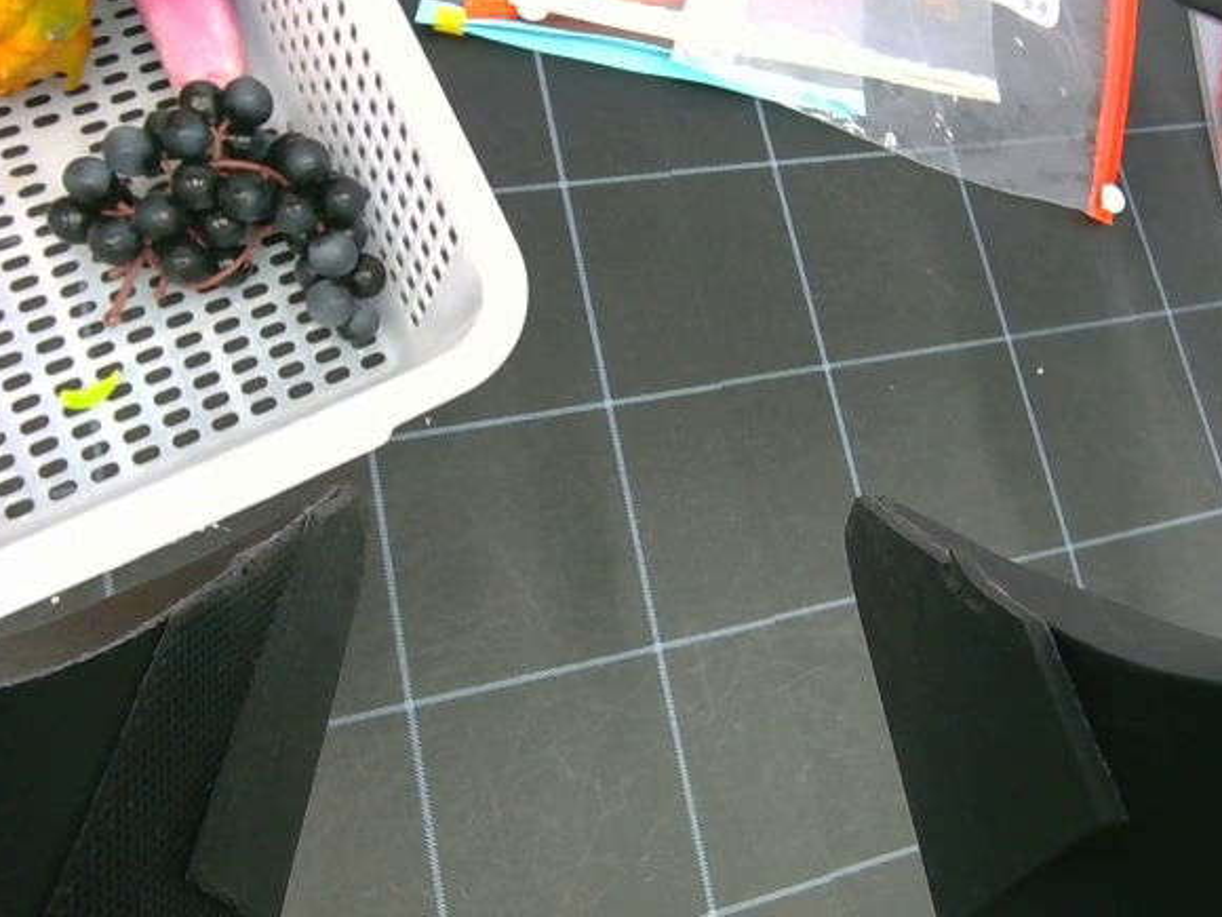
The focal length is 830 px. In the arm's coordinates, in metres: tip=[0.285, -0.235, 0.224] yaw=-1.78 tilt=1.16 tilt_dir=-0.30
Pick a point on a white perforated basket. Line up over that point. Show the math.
White perforated basket: pixel (241, 401)
Spot straight below the gripper: (511, 592)
Offset right in the picture ≈ -0.113 m
Offset up in the picture ≈ 0.074 m
Picture right, in the arm's axes = (cos(yaw), sin(yaw)) = (cos(-1.78), sin(-1.78)) = (-0.208, -0.978)
Picture up, in the arm's axes = (-sin(yaw), cos(yaw)) = (0.978, -0.208)
Move = offset right * picture right + offset up * picture up = -0.113 * (-0.208, -0.978) + 0.074 * (0.978, -0.208) = (0.096, 0.095) m
Goal = tip + move = (0.285, -0.235) + (0.096, 0.095) = (0.381, -0.140) m
Distance to move = sqrt(0.096^2 + 0.095^2) = 0.135 m
Lined up before moving (within 0.02 m)? 0.135 >= 0.02, so no
